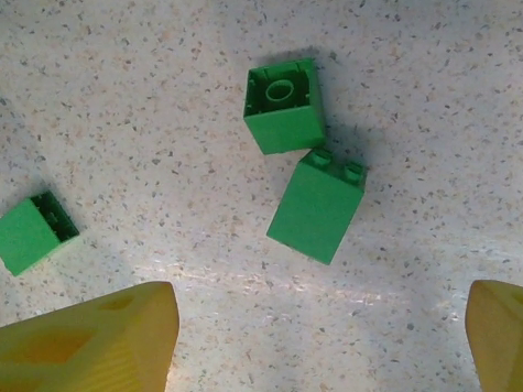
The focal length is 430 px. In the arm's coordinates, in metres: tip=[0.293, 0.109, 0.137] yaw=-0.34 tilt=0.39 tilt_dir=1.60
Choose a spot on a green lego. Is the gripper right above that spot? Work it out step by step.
Green lego: pixel (324, 194)
Spot straight below the gripper: (351, 201)
Gap right in the image ≈ -0.011 m
Gap up in the image ≈ 0.002 m
Image right, in the arm's axes = (cos(yaw), sin(yaw)) = (cos(-0.34), sin(-0.34)) = (0.943, -0.333)
Image up, in the arm's axes = (-sin(yaw), cos(yaw)) = (0.333, 0.943)
Move = gap right × image right + gap up × image up = -0.011 × (0.943, -0.333) + 0.002 × (0.333, 0.943) = (-0.010, 0.006) m
Goal = tip + move = (0.293, 0.109) + (-0.010, 0.006) = (0.283, 0.115) m
Distance to move = √((-0.010)² + 0.006²) = 0.012 m
Lined up (within 0.02 m)? 0.012 < 0.02, so yes
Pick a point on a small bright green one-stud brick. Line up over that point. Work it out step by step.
Small bright green one-stud brick: pixel (37, 226)
Spot straight below the gripper: (351, 201)
Gap right in the image ≈ -0.171 m
Gap up in the image ≈ -0.022 m
Image right, in the arm's axes = (cos(yaw), sin(yaw)) = (cos(-0.34), sin(-0.34)) = (0.943, -0.333)
Image up, in the arm's axes = (-sin(yaw), cos(yaw)) = (0.333, 0.943)
Move = gap right × image right + gap up × image up = -0.171 × (0.943, -0.333) + (-0.022) × (0.333, 0.943) = (-0.169, 0.036) m
Goal = tip + move = (0.293, 0.109) + (-0.169, 0.036) = (0.124, 0.145) m
Distance to move = √((-0.169)² + 0.036²) = 0.173 m
Lined up already (within 0.02 m)? 0.173 ≥ 0.02, so no
